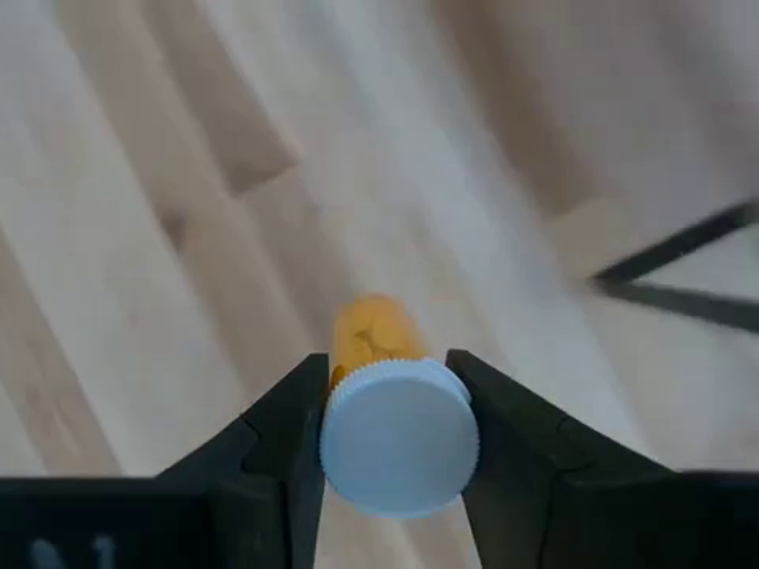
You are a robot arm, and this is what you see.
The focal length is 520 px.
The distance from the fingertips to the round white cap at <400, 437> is 29 millimeters.
